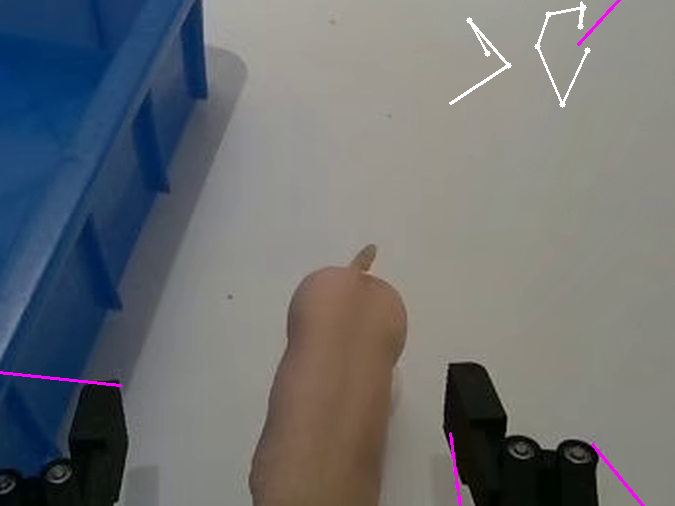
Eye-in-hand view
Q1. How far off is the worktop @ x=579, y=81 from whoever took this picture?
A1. 31.1 centimeters.

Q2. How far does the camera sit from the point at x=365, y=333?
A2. 18.2 centimeters.

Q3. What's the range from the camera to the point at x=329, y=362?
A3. 17.6 centimeters.

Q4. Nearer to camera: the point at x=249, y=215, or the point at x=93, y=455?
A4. The point at x=93, y=455.

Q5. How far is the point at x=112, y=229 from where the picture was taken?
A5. 21.6 centimeters.

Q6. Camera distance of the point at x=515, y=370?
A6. 23.8 centimeters.

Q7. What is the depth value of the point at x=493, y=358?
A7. 24.0 centimeters.

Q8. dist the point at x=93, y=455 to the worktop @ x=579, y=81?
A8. 24.0 centimeters.

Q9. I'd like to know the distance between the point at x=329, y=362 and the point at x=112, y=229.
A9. 8.0 centimeters.

